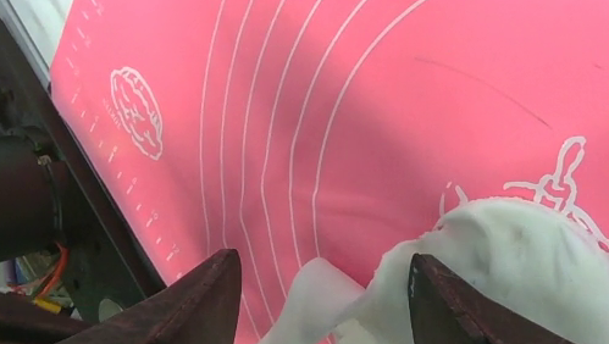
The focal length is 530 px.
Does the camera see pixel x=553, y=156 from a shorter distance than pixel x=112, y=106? yes
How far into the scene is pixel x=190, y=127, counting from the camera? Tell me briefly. The depth is 217 millimetres.
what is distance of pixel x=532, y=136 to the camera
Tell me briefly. The camera is 129 millimetres from pixel x=532, y=136.
